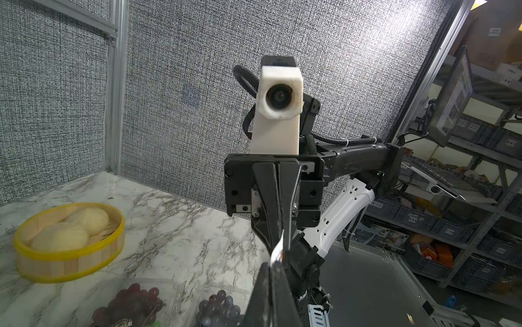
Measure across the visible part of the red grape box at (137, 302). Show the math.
Real size ≈ 16.5 cm
Opposite edges: (83, 302), (178, 302)
Size in the image = 178 - 83 = 95 px
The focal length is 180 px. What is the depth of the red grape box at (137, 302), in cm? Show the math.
Distance = focal length × real size / size in the image = 180 × 16.5 / 95 = 31.3 cm
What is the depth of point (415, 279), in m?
0.697
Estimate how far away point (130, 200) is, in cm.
58.2
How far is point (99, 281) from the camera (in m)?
0.363
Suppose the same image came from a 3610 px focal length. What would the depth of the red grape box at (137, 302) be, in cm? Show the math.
Distance = focal length × real size / size in the image = 3610 × 16.5 / 95 = 627.0 cm
